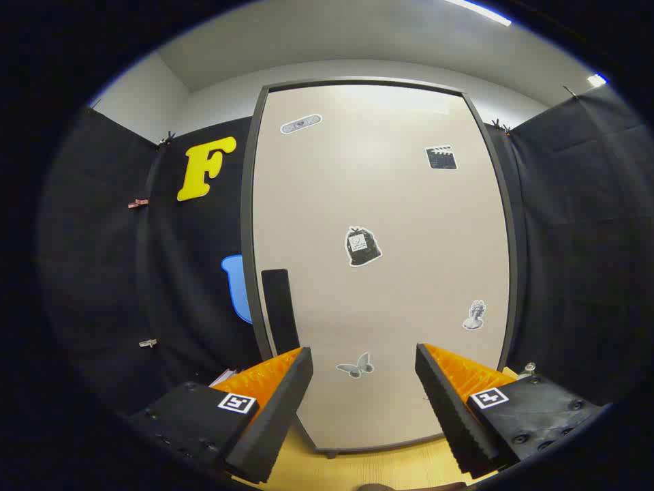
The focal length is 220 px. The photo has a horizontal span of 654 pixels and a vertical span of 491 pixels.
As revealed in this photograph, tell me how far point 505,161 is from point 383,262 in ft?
3.349

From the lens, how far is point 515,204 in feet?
2.364

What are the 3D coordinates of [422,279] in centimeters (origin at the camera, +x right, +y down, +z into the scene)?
(11.6, 4.7, 25.1)

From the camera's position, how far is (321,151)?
0.282 m

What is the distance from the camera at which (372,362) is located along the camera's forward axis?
25.0 cm

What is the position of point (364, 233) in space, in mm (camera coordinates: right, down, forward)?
(44, -17, 265)

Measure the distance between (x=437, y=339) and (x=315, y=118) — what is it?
1.321 feet

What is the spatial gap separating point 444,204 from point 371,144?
0.444 ft

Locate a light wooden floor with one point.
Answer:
[364, 467]

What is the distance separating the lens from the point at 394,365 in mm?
246

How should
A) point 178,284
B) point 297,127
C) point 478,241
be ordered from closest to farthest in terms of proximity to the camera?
1. point 478,241
2. point 297,127
3. point 178,284

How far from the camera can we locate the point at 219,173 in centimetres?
75.1

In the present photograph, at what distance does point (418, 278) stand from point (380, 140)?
0.219 metres

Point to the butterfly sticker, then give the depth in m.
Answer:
(355,368), 0.251 m

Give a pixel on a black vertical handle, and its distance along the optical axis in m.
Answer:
(280, 308), 0.270 m

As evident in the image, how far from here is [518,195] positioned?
710 millimetres

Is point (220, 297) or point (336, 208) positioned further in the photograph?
point (220, 297)

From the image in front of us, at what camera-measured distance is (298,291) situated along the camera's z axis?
26.9cm

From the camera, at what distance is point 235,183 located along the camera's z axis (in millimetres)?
748

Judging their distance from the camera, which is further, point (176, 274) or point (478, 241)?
point (176, 274)
